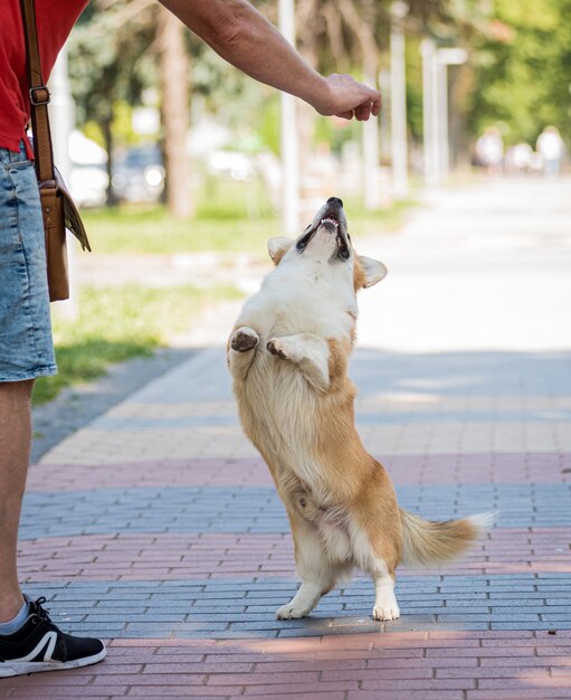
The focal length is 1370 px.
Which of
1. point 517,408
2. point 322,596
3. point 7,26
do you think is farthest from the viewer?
point 517,408

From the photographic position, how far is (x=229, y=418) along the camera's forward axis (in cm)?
907

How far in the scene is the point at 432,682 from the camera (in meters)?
3.89

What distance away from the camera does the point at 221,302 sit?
606 inches

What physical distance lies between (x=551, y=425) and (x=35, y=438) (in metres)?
3.20

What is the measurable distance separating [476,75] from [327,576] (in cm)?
7453

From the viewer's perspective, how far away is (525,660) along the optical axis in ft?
13.3

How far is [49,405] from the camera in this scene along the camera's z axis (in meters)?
9.85

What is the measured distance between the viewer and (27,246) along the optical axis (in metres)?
3.91

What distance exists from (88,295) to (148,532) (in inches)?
407

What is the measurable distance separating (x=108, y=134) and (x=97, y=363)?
2926 cm

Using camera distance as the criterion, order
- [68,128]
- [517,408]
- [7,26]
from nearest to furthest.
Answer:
[7,26] → [517,408] → [68,128]

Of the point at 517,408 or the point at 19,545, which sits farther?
the point at 517,408

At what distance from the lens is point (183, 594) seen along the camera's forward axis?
500 cm

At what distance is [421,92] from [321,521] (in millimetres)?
72103

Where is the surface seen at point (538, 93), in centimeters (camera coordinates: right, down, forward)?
(1401, -1423, 7588)

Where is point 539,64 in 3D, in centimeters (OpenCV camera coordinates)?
(1384, -1558, 7462)

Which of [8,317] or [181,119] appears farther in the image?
[181,119]

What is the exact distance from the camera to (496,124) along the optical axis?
79.0m

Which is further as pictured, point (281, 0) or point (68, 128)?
point (281, 0)

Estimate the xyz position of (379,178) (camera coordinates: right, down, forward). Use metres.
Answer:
(2.44, -4.46, 35.53)

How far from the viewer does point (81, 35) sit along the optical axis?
32094mm

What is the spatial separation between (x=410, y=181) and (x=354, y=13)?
28.2m
